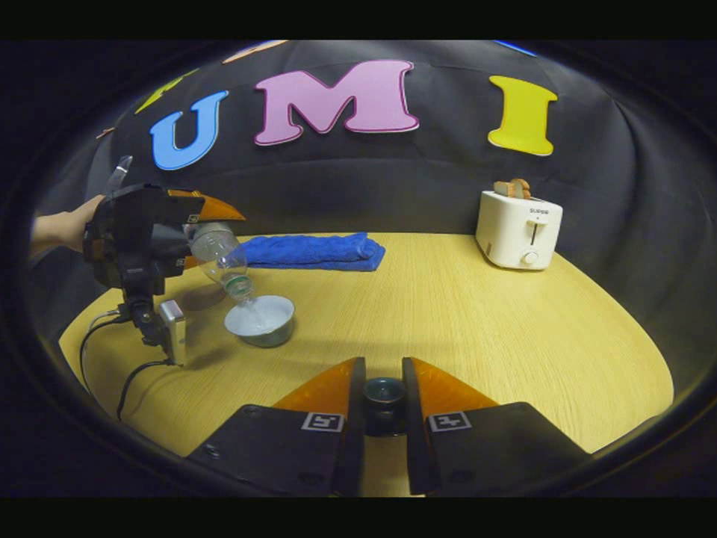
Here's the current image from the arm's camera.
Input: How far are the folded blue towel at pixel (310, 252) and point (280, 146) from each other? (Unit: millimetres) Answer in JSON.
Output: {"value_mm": 329}
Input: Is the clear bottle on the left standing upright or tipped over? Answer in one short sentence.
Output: The bottle is tipped with its neck pointing down towards the bowl.
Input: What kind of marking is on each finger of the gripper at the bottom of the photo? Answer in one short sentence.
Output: Each finger has a square black-and-white printed marker on it.
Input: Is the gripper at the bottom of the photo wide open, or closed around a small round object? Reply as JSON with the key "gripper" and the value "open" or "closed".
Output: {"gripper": "closed"}
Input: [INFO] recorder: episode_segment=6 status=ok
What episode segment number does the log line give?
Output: Segment 6
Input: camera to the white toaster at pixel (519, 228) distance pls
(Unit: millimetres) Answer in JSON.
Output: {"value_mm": 306}
